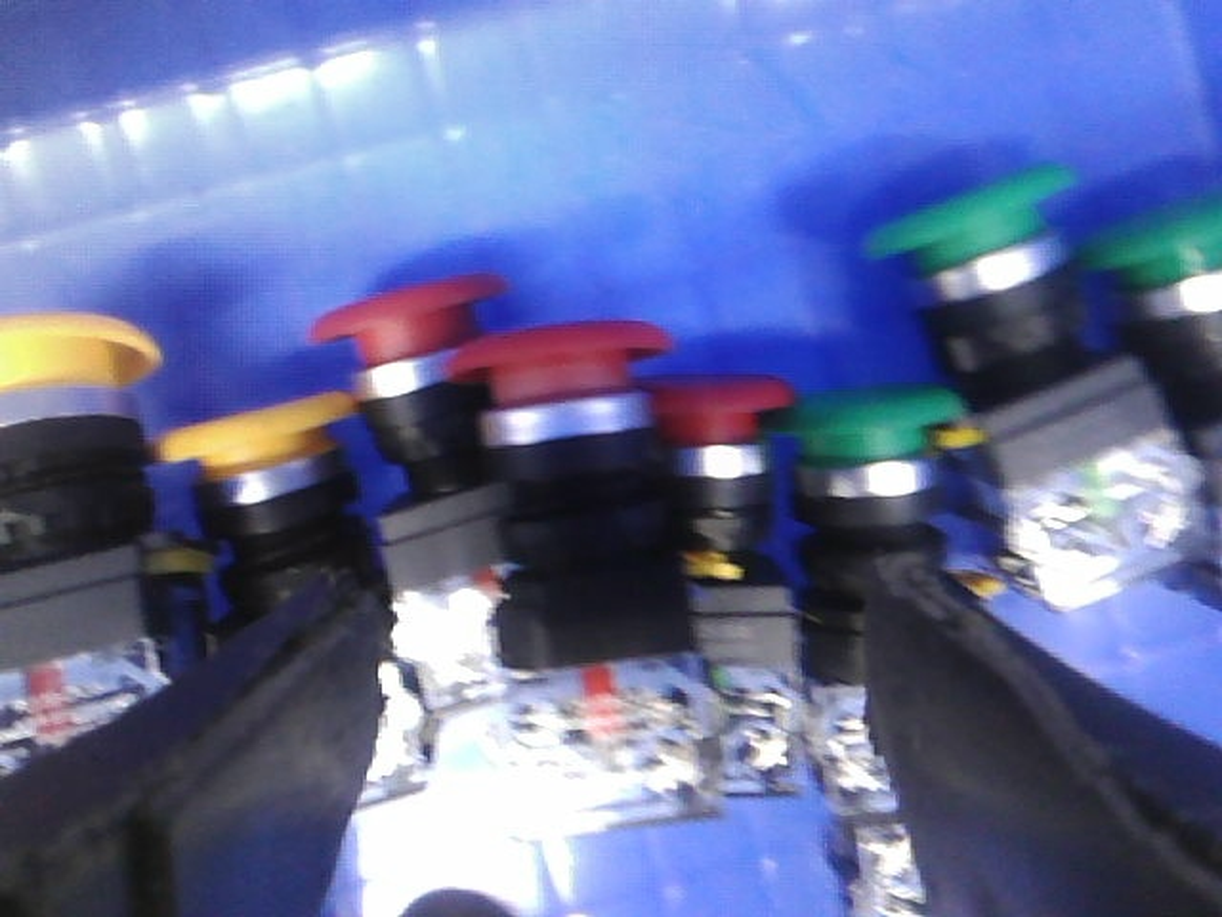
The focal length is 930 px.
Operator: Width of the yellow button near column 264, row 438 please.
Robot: roughly 0.4 inches
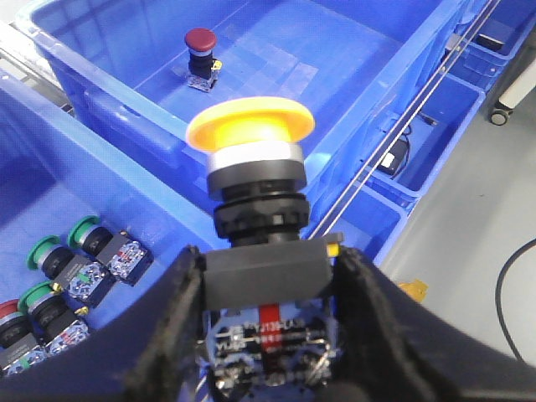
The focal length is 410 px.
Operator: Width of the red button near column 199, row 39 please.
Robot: roughly 1.6 inches
